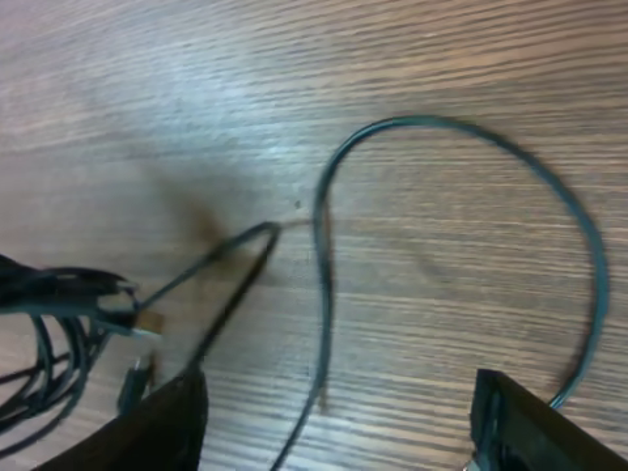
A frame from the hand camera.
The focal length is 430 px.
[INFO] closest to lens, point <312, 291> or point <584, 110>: point <584, 110>
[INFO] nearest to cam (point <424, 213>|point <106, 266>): point <424, 213>
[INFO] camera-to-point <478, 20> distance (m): 0.150
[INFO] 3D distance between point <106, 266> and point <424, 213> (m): 0.187
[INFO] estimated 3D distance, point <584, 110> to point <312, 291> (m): 0.129
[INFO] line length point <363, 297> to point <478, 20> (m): 0.118
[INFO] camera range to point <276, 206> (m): 0.198
